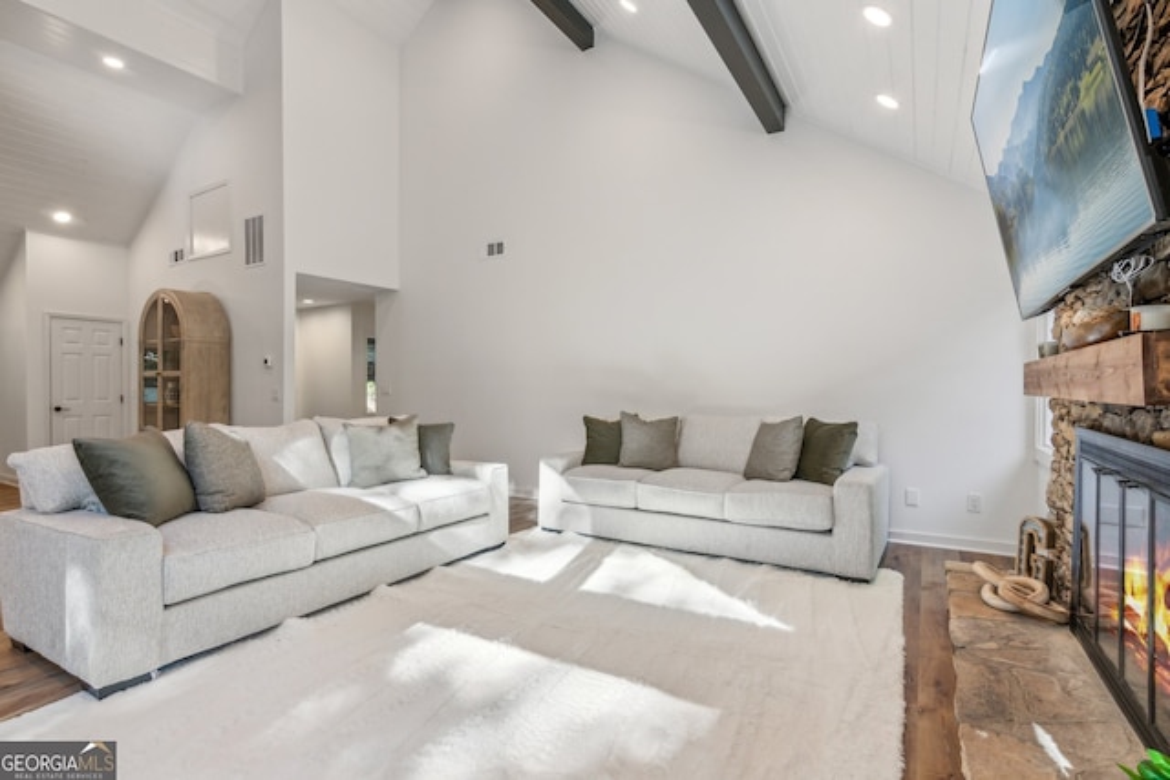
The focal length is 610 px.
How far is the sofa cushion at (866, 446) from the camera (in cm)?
391.8
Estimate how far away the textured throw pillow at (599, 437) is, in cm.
451.2
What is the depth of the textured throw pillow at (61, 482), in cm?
243.6
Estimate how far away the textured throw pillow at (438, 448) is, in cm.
391.8
